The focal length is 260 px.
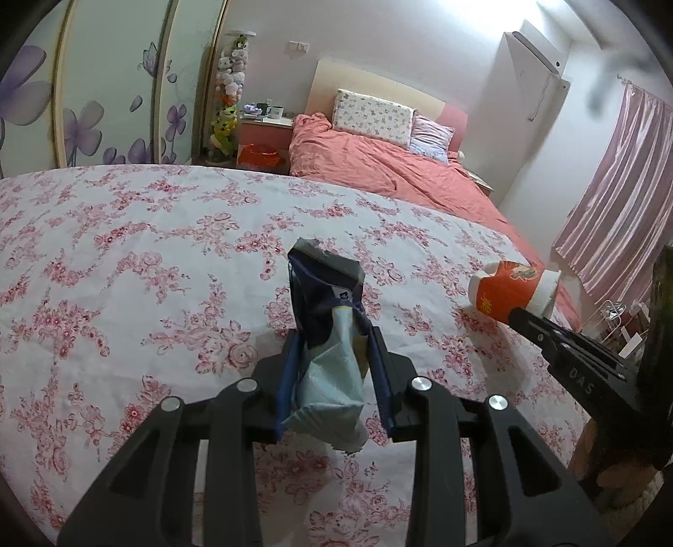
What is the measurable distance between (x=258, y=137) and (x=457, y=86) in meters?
1.84

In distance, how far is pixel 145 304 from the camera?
0.440 ft

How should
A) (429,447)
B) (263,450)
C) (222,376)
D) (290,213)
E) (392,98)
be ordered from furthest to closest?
(392,98), (290,213), (222,376), (263,450), (429,447)

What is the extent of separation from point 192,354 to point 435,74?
2555mm

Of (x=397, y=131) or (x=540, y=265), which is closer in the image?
(x=540, y=265)

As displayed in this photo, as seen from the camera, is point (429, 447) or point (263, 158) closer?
point (429, 447)

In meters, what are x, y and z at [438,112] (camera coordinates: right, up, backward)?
(0.928, 1.457, -1.853)

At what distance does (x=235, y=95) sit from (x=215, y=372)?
6.903 feet

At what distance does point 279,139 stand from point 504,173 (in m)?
2.53

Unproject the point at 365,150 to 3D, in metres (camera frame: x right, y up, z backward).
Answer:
(0.190, 0.789, -1.488)

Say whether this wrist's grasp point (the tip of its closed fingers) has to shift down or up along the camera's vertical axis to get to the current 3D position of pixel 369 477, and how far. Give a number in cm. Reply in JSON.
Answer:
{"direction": "down", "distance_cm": 6.9}

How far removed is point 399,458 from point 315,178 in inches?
39.09

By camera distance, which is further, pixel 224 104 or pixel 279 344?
pixel 224 104

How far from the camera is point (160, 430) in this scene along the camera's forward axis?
49 mm

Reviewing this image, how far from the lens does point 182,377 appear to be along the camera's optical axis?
113 millimetres

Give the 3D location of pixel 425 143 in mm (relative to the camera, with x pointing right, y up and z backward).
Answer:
(762, 1119, -1896)

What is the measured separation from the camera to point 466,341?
19.1cm

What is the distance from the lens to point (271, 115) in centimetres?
169.0

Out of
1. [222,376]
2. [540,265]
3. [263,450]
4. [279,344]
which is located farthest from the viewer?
[540,265]

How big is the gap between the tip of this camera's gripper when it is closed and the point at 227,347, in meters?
0.06

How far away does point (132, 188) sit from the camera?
215mm

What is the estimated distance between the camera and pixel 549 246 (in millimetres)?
2049

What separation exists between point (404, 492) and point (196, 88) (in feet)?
7.35

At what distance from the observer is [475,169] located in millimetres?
2358

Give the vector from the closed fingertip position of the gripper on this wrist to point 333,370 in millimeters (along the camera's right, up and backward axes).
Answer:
(0, 5, 53)

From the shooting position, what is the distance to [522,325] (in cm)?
15.3

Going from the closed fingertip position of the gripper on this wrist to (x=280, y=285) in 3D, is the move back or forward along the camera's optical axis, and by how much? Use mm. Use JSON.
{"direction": "forward", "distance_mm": 52}
